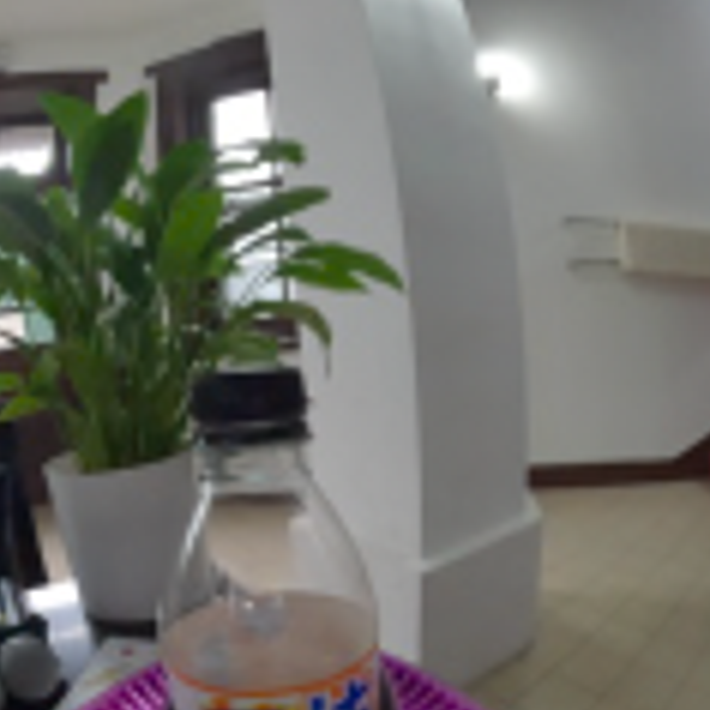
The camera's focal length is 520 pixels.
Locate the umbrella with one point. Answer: not in the image
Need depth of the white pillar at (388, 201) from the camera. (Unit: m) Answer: 1.12
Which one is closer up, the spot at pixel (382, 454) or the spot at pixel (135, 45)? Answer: spot at pixel (382, 454)
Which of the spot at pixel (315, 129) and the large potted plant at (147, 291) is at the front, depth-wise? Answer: large potted plant at (147, 291)
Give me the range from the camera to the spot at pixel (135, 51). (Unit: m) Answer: 3.22
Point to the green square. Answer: green square not found
